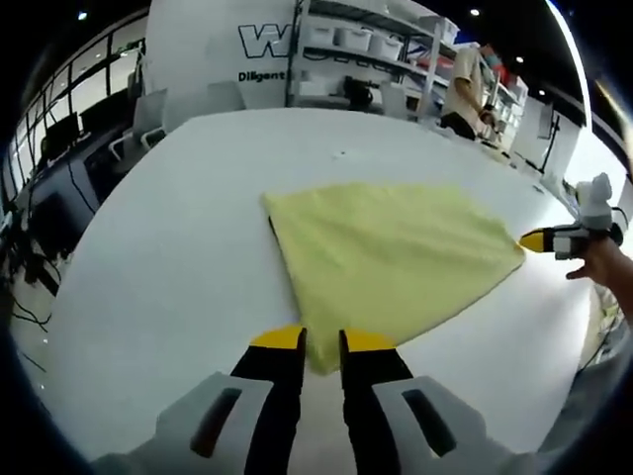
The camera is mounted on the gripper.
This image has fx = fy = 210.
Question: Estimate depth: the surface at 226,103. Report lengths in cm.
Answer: 136.0 cm

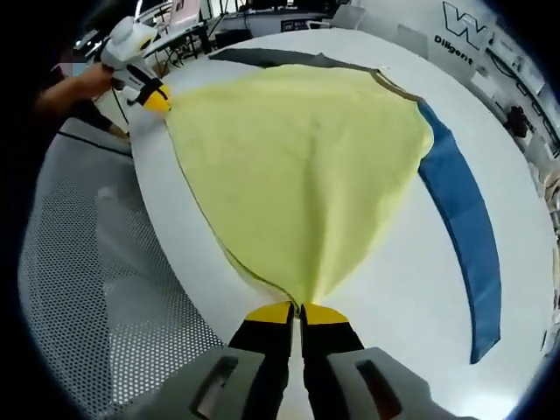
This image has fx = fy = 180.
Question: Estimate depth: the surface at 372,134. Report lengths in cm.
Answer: 19.6 cm

